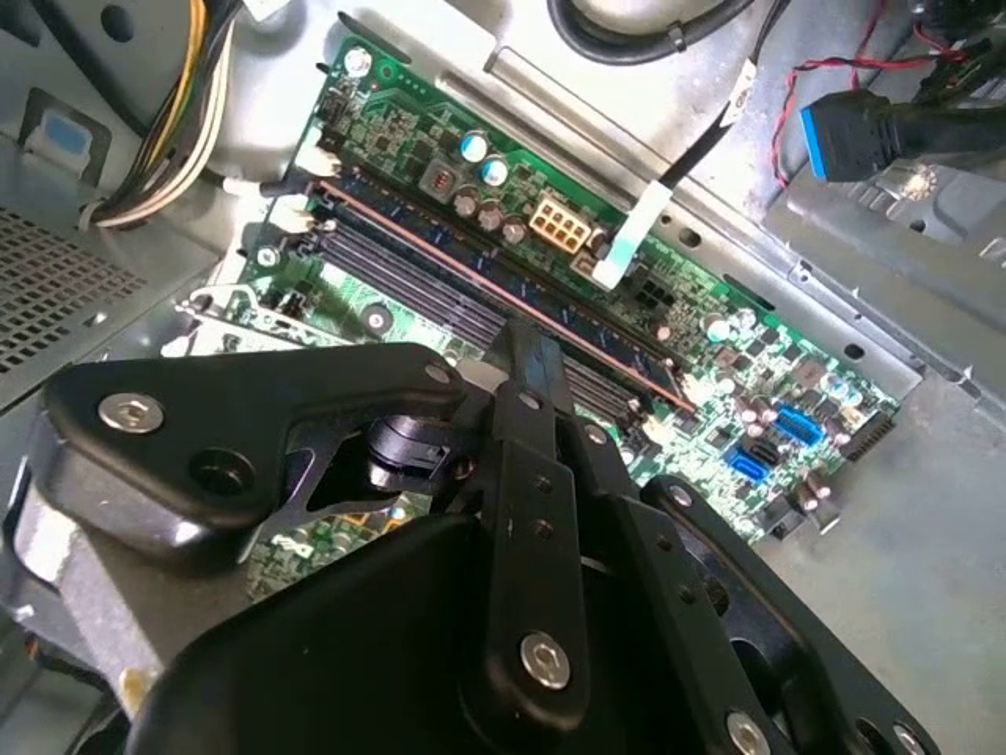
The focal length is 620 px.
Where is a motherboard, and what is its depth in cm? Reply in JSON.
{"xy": [442, 232], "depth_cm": 19.5}
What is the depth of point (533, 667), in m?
0.062
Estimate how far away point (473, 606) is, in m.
0.071
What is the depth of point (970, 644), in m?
0.188
